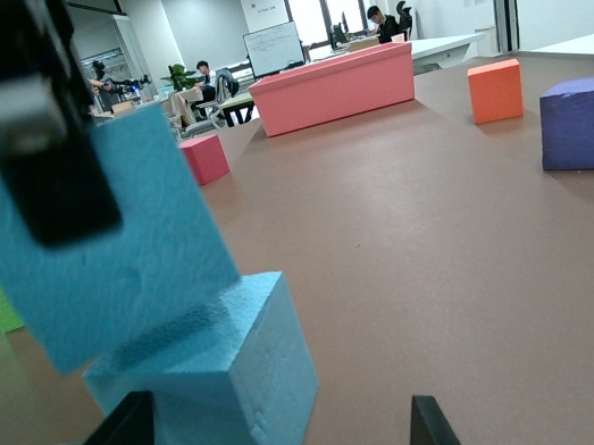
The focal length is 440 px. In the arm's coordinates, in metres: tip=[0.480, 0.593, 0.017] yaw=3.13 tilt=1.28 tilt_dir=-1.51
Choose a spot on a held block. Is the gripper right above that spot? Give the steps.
Held block: pixel (97, 235)
Spot straight below the gripper: (286, 403)
Error right in the picture ≈ -0.032 m
Error up in the picture ≈ -0.008 m (as if seen from straight overhead; perspective puts the point's pixel above the landing spot)
Picture right, in the arm's axes = (cos(yaw), sin(yaw)) = (cos(3.13), sin(3.13)) = (-1.000, 0.012)
Picture up, in the arm's axes = (-sin(yaw), cos(yaw)) = (-0.012, -1.000)
Move = error right · picture right + error up · picture up = -0.032 · (-1.000, 0.012) + (-0.008) · (-0.012, -1.000) = (0.032, 0.008) m
New position = tip + move = (0.480, 0.593) + (0.032, 0.008) = (0.512, 0.601) m
Length of the move = √(0.032² + 0.008²) = 0.033 m
Lined up (within 0.02 m)? 0.033 ≥ 0.02, so no
